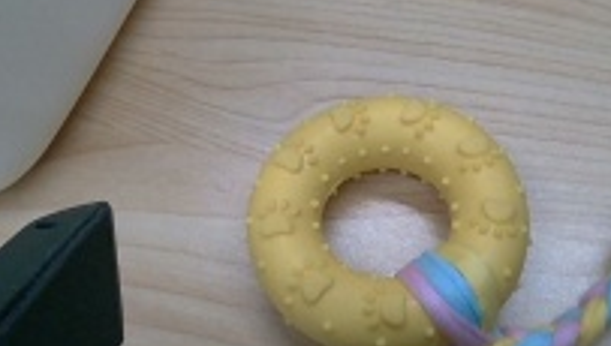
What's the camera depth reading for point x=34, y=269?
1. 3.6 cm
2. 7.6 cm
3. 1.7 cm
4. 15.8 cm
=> 2
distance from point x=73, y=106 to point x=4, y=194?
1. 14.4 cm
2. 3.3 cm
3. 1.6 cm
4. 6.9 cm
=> 2
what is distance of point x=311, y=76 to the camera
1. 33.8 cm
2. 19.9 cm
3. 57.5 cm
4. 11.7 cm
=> 2
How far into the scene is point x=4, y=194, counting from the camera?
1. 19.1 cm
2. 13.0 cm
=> 1
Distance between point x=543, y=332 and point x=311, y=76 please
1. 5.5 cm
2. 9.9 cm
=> 2
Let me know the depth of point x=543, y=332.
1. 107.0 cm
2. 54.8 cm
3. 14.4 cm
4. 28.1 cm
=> 3
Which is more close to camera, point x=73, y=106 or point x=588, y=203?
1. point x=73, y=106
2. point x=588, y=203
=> 2
